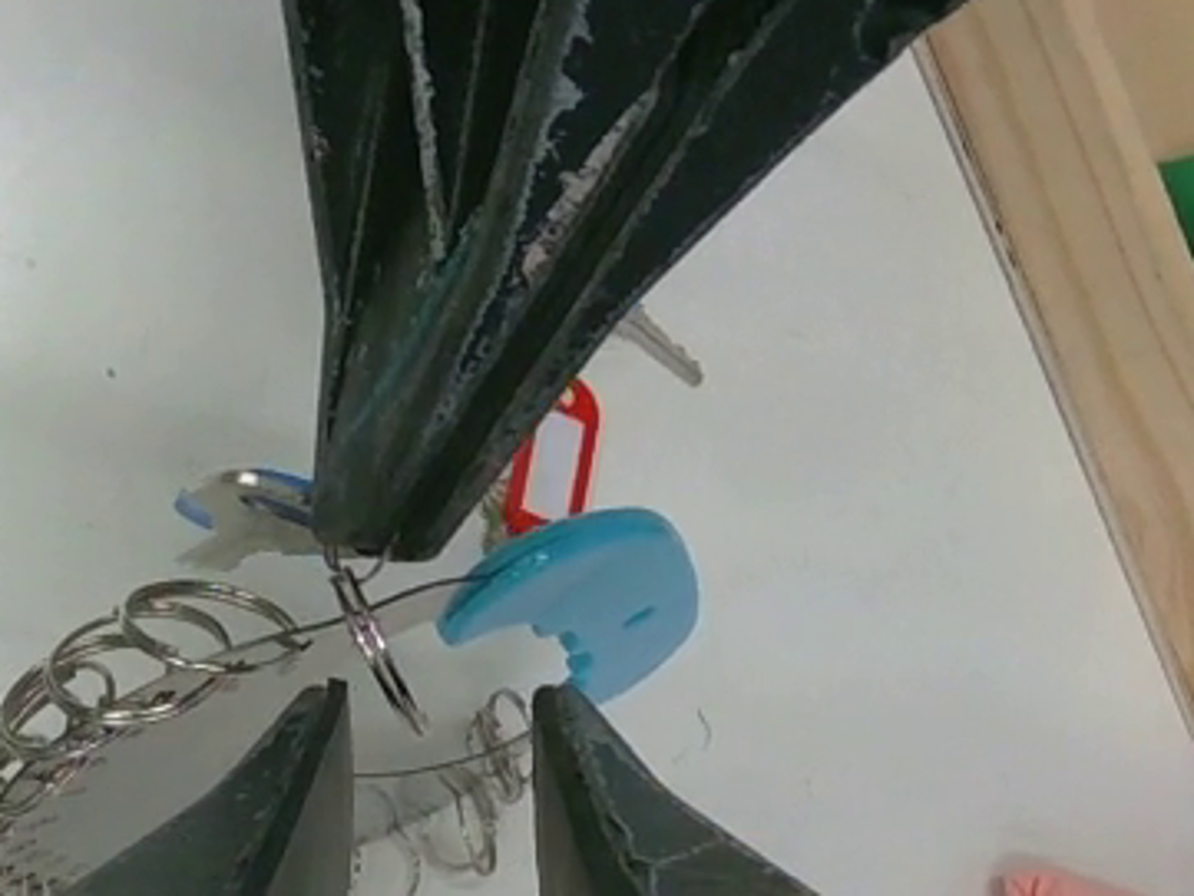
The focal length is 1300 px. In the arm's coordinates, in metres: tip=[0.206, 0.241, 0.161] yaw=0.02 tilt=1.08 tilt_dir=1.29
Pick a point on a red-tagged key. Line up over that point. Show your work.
Red-tagged key: pixel (550, 474)
Spot straight below the gripper: (108, 707)
Gap right in the image ≈ 0.112 m
Gap up in the image ≈ 0.061 m
Image right, in the arm's axes = (cos(yaw), sin(yaw)) = (cos(0.02), sin(0.02)) = (1.000, 0.020)
Image up, in the arm's axes = (-sin(yaw), cos(yaw)) = (-0.020, 1.000)
Move = gap right * image right + gap up * image up = 0.112 * (1.000, 0.020) + 0.061 * (-0.020, 1.000) = (0.111, 0.063) m
Goal = tip + move = (0.206, 0.241) + (0.111, 0.063) = (0.317, 0.304) m
Length of the move = sqrt(0.111^2 + 0.063^2) = 0.128 m
Lined up to begin with (within 0.02 m)? 0.128 >= 0.02, so no
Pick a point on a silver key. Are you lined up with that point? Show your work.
Silver key: pixel (682, 368)
Spot straight below the gripper: (108, 707)
Gap right in the image ≈ 0.157 m
Gap up in the image ≈ 0.094 m
Image right, in the arm's axes = (cos(yaw), sin(yaw)) = (cos(0.02), sin(0.02)) = (1.000, 0.020)
Image up, in the arm's axes = (-sin(yaw), cos(yaw)) = (-0.020, 1.000)
Move = gap right * image right + gap up * image up = 0.157 * (1.000, 0.020) + 0.094 * (-0.020, 1.000) = (0.155, 0.097) m
Goal = tip + move = (0.206, 0.241) + (0.155, 0.097) = (0.361, 0.338) m
Length of the move = sqrt(0.155^2 + 0.097^2) = 0.183 m
Lined up (within 0.02 m)? 0.183 >= 0.02, so no
